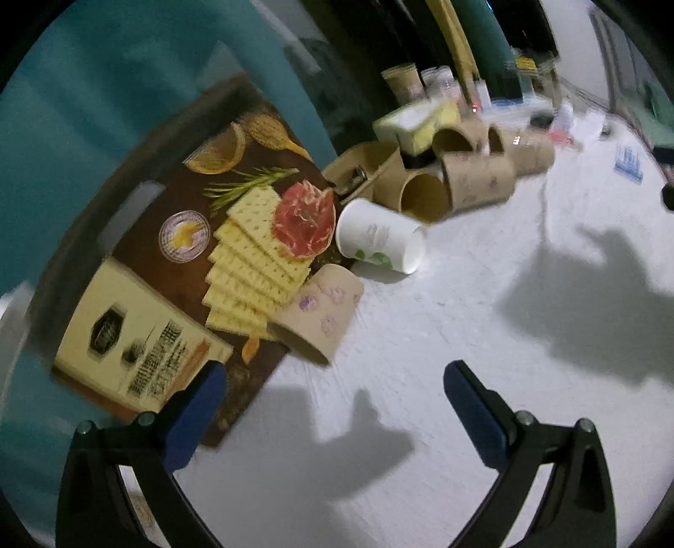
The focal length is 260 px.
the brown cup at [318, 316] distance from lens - 9.3 inches
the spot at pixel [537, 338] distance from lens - 6.6 inches
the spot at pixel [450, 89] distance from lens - 14.9 inches
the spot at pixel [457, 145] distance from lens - 12.0 inches
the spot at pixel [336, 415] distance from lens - 8.8 inches
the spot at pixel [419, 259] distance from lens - 11.0 inches
